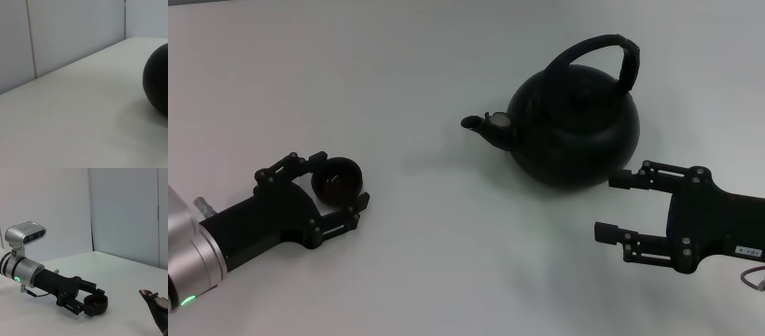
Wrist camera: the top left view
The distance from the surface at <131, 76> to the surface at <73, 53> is 0.179m.
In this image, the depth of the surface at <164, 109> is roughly 0.351m.
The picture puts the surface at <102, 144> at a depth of 0.318m.
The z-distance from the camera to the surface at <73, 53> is 0.660m.
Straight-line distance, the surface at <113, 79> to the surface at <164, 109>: 0.180m.
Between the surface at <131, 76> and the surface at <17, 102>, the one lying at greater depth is the surface at <131, 76>.
